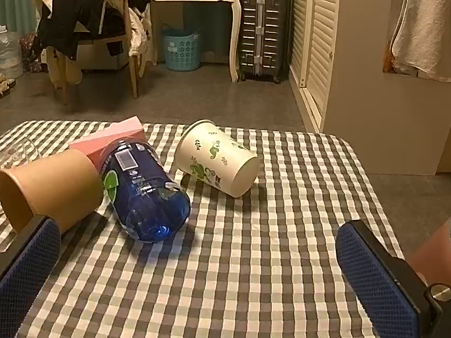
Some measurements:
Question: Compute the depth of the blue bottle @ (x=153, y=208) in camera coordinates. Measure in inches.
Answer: 11.2 in

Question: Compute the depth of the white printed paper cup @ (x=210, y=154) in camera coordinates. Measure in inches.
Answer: 14.1 in

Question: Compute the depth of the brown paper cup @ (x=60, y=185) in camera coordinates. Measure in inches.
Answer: 11.1 in

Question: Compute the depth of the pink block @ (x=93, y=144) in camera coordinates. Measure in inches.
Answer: 15.1 in

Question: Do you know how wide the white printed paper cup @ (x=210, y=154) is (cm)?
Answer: 5.6 cm

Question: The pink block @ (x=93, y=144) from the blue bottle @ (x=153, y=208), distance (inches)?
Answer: 5.5 in

